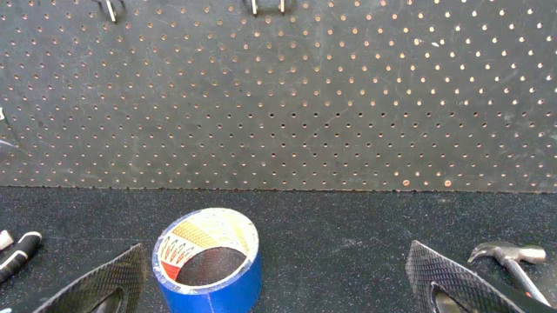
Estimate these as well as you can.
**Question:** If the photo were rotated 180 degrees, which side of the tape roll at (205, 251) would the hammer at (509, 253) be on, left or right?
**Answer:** left

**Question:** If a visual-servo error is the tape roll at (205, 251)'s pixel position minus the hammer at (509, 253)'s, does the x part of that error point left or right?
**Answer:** left

